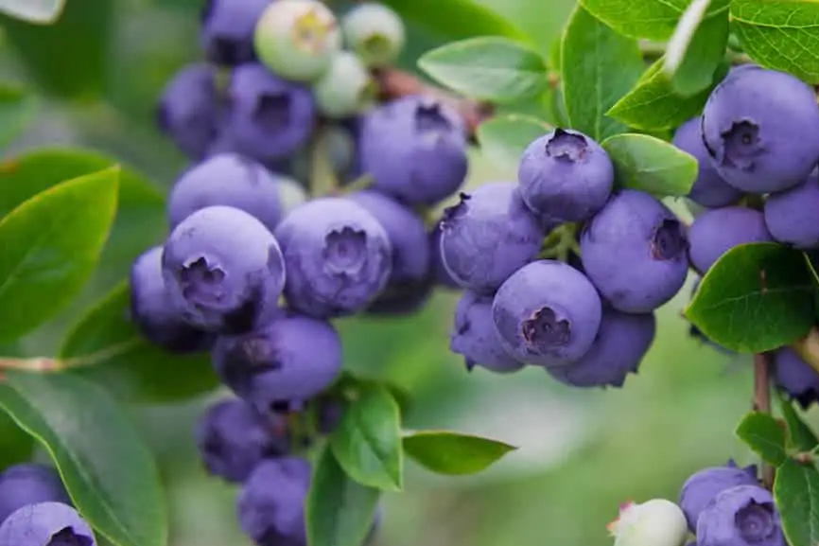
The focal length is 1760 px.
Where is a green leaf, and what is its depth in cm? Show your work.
Position in the image: (132, 356)
Endpoints: (74, 325), (206, 392)
Size in the image = √((206 − 74)² + (392 − 325)²) = 148 px
Real size ≈ 2.2 cm
Depth = focal length × real size / size in the image = 1760 × 2.2 / 148 = 26.2 cm
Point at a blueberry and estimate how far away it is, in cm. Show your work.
Position in the image: (222, 269)
Endpoints: (193, 212), (252, 327)
Size in the image = √((252 − 193)² + (327 − 212)²) = 129 px
Real size ≈ 1.6 cm
Depth = focal length × real size / size in the image = 1760 × 1.6 / 129 = 21.8 cm
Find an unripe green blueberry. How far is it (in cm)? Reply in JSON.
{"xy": [647, 535], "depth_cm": 21.9}
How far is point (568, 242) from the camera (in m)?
0.222
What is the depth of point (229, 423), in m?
0.263
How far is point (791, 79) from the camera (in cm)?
20.5
